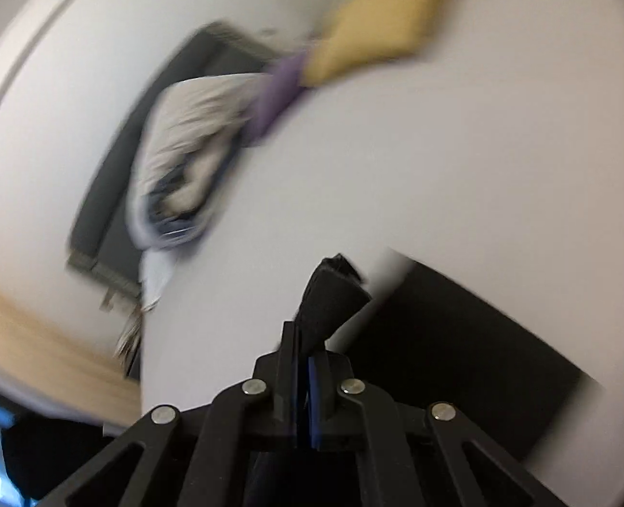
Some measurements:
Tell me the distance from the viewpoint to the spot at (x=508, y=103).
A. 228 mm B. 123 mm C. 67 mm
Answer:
A
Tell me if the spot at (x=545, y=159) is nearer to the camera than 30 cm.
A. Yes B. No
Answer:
A
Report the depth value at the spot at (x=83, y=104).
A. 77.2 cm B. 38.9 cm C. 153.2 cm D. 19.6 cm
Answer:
C
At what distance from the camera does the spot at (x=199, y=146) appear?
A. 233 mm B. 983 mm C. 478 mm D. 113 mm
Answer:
B
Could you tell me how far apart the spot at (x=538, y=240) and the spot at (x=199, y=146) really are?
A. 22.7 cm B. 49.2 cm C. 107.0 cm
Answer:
C
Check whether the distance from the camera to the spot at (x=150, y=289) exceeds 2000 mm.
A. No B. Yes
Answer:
A
